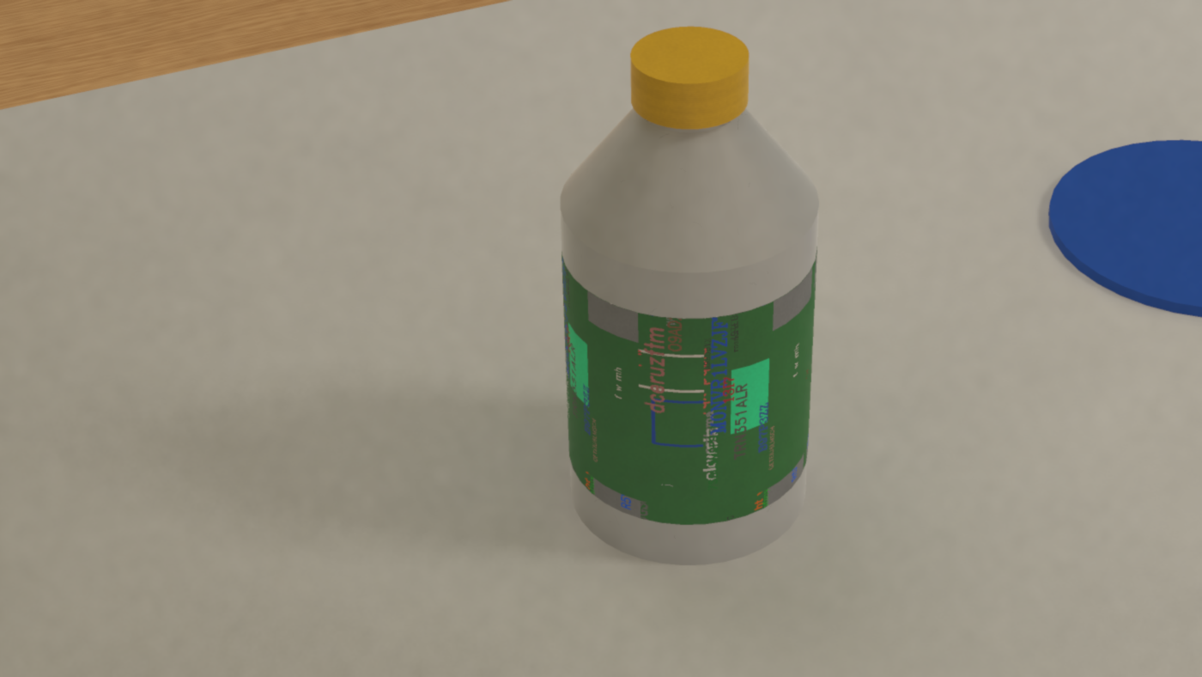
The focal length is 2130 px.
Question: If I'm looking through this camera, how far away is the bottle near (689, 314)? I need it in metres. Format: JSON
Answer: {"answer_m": 0.543}

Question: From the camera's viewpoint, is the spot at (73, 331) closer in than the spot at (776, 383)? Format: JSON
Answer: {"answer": false}

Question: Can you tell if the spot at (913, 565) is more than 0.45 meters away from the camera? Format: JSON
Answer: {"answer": true}

